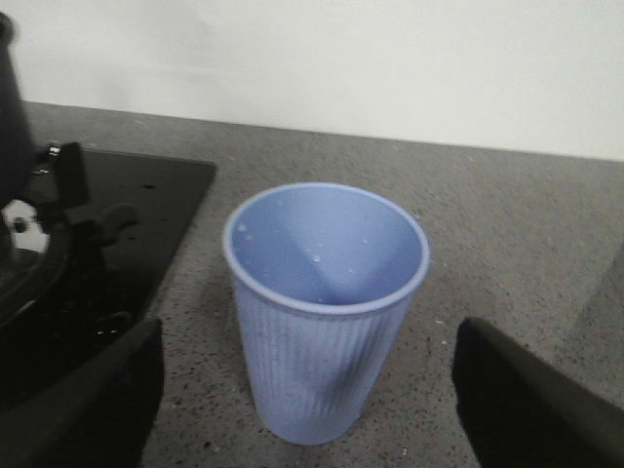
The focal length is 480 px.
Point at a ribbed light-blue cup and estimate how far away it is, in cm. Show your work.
Location: (328, 258)
Opposite edges: (313, 183), (358, 413)
Size in pixels = √((358 - 313)² + (413 - 183)²) = 234 px
True size ≈ 11.5 cm
Distance from the camera = focal length × true size / size in pixels = 480 × 11.5 / 234 = 23.6 cm
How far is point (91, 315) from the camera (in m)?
0.286
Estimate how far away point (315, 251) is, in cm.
24.5
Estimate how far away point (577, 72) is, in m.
0.487
